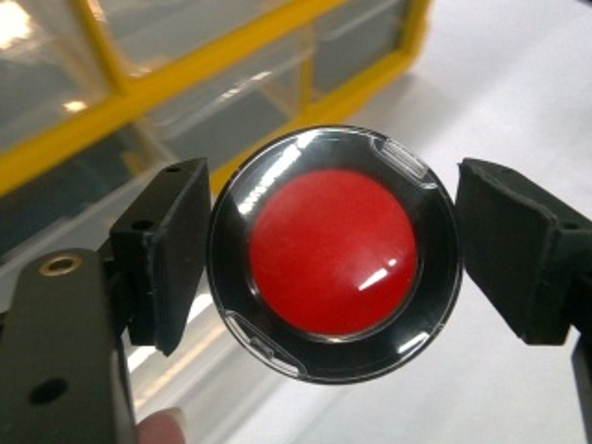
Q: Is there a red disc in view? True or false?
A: True.
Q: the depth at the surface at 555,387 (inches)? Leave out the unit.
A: 9.4
